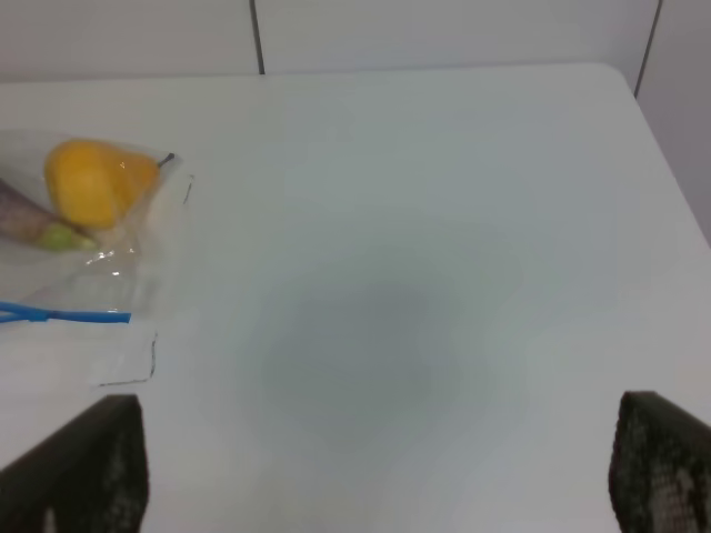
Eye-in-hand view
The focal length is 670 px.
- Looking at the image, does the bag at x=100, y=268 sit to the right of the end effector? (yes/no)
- no
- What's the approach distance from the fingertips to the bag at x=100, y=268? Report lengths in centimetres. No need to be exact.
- 37 centimetres
